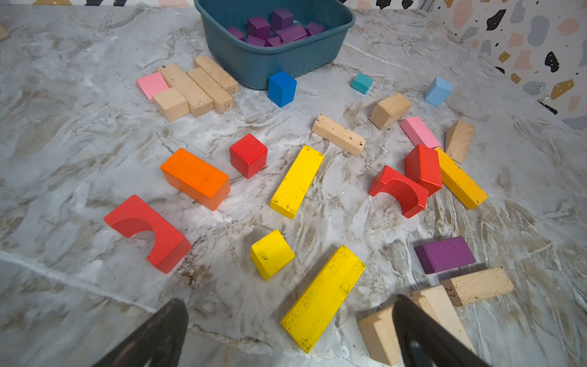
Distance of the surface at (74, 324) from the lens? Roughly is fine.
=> Depth: 0.15 metres.
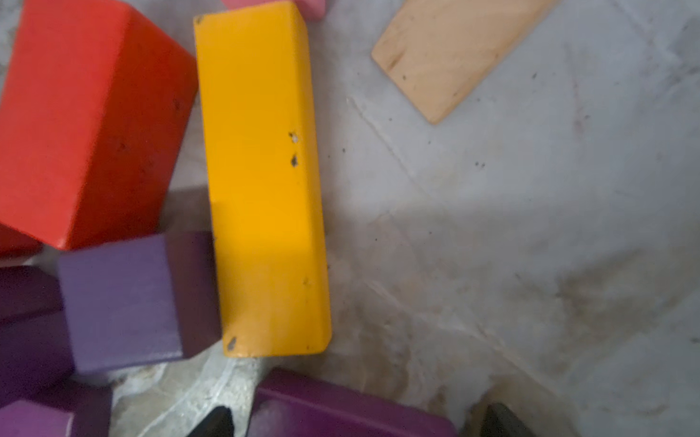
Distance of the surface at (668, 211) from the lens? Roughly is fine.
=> Depth: 0.09 metres.
